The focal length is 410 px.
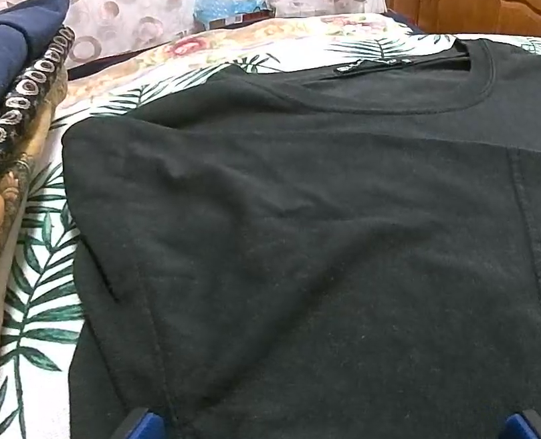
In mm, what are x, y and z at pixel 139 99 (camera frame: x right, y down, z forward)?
(-98, -91, 287)

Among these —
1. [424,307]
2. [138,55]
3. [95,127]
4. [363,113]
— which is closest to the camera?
[424,307]

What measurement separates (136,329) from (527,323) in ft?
0.435

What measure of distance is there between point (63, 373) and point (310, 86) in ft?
0.698

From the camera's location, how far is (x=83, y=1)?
154.2 centimetres

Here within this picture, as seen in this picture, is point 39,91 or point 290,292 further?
point 39,91

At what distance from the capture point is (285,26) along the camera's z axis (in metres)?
1.265

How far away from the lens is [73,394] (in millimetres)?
121

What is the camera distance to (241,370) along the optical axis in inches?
4.53

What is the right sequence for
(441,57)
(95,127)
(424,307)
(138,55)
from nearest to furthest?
(424,307) → (95,127) → (441,57) → (138,55)

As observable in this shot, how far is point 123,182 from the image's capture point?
17.7cm

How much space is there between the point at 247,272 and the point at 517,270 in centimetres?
10.0

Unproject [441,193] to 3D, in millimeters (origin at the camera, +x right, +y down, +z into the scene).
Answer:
(73, -13, 167)

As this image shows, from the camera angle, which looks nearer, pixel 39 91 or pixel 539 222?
pixel 539 222

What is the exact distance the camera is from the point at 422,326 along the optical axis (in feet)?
0.395

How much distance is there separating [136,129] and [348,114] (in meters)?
0.114

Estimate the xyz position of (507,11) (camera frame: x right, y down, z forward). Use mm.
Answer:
(866, -876, 1283)

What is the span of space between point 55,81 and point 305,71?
17.5 centimetres

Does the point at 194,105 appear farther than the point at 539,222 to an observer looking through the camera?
Yes

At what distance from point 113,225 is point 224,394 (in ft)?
0.277

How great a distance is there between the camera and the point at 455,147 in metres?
0.194

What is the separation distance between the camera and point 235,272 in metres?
0.141

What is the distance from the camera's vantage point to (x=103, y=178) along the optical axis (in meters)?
0.177
